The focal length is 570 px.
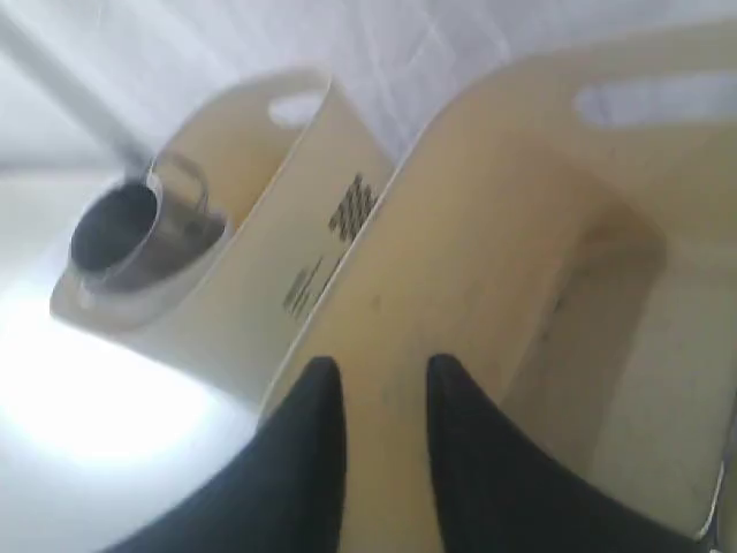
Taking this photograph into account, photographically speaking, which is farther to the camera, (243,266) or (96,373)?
(96,373)

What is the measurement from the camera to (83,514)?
17.23 inches

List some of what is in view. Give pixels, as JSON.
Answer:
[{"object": "triangle bin", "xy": [484, 242]}]

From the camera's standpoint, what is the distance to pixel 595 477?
26.9 centimetres

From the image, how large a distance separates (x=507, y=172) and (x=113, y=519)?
373 millimetres

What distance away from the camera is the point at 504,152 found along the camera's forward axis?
28.0 centimetres

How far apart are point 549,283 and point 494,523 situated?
28.9cm

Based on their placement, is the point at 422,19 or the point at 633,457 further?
the point at 422,19

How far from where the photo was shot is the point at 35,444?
1.673 feet

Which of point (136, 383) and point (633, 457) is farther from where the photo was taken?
point (136, 383)

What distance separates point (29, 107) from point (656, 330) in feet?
2.531

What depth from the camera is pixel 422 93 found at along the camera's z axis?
0.452 meters

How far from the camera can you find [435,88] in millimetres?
441

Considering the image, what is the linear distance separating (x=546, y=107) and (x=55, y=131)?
71.6 cm

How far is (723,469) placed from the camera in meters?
0.245

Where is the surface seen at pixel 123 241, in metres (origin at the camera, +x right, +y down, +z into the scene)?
(-0.146, -0.006, 0.344)

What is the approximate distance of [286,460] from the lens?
0.091 m

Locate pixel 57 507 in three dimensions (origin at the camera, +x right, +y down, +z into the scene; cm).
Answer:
(-24.7, 20.3, 45.6)
